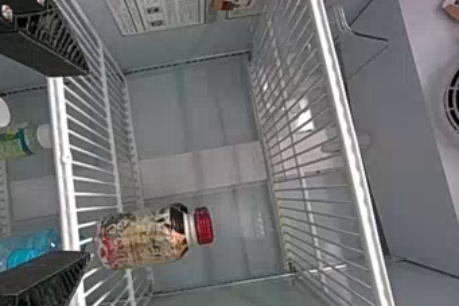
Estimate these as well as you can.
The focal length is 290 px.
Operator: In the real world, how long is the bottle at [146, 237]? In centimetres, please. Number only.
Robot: 13.1
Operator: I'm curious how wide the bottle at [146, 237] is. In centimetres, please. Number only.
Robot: 6.2
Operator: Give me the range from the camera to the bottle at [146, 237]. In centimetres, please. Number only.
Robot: 32.4
